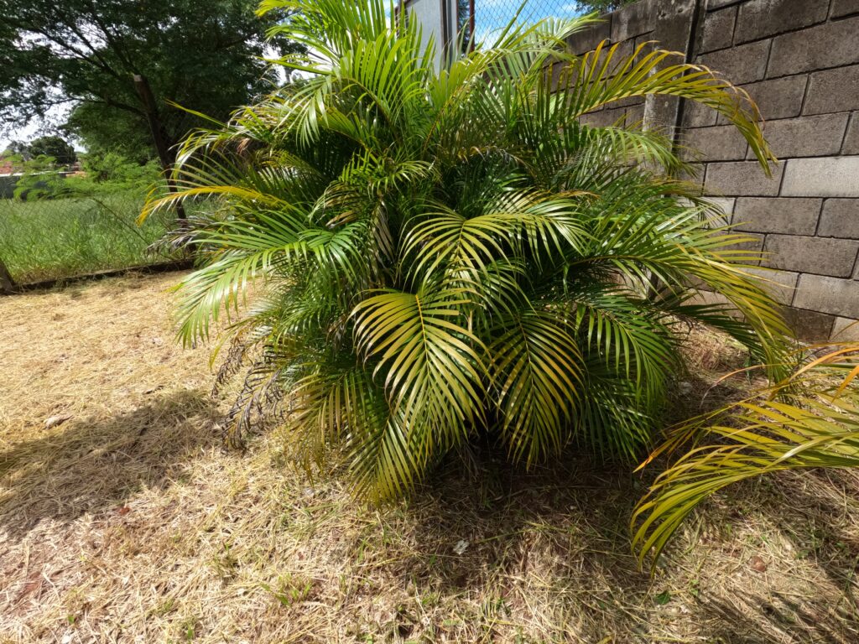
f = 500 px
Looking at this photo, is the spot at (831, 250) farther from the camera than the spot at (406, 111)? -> Yep
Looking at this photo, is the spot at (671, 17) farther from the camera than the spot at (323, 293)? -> Yep
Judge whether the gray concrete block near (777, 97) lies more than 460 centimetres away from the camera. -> Nope
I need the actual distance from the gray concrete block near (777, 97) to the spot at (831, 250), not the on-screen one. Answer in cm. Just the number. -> 65
